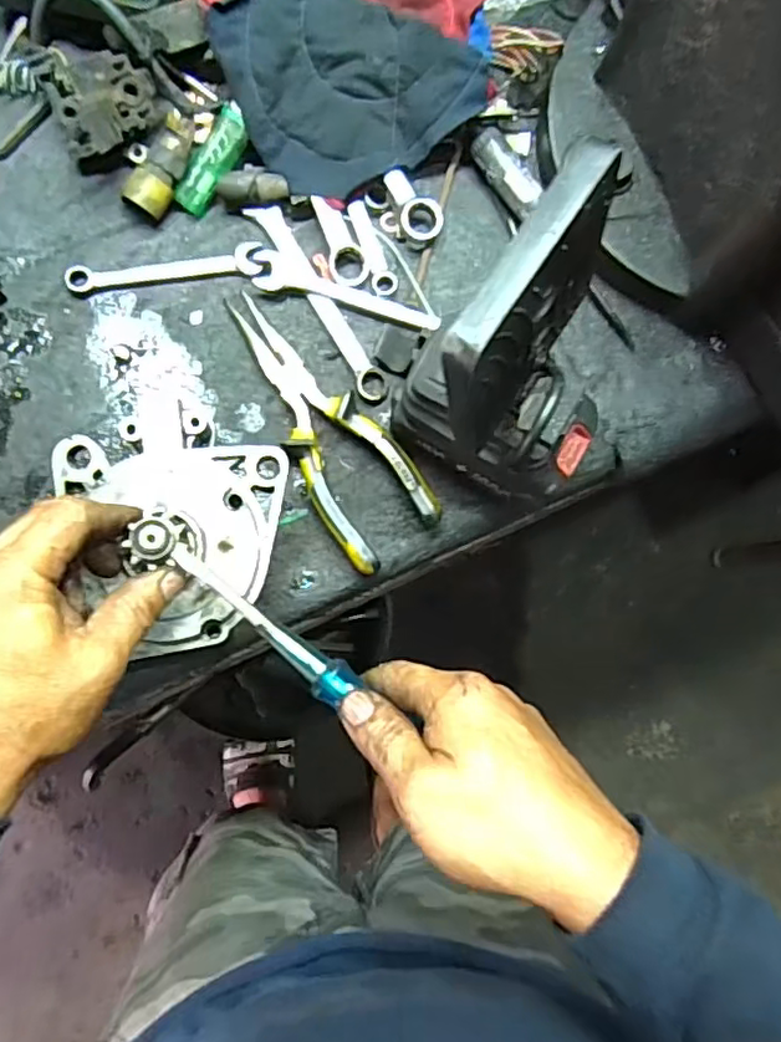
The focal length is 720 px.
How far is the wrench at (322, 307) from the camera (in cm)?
48.1
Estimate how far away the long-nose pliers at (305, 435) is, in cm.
46.5
